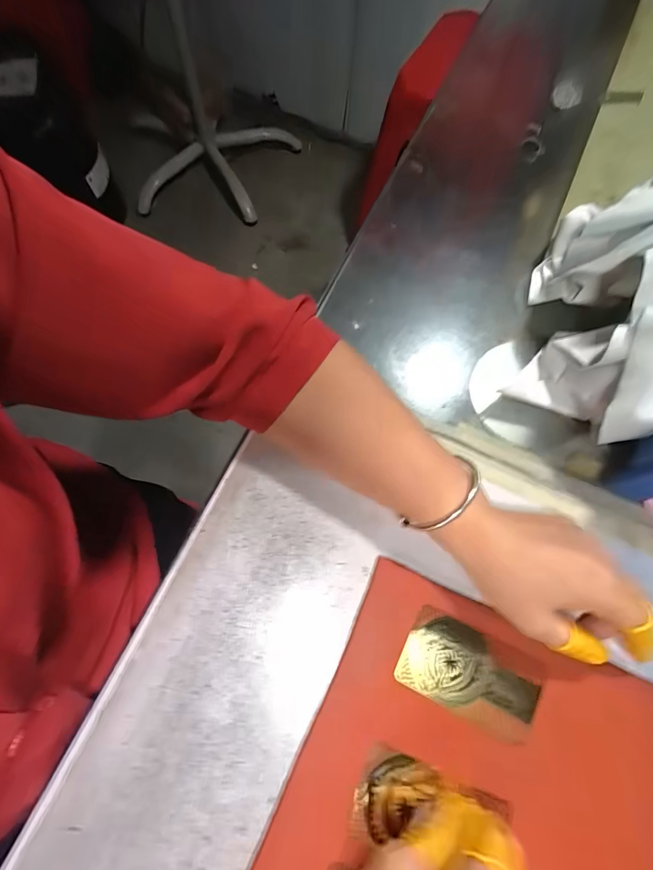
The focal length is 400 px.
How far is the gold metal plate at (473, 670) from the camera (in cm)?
25.1
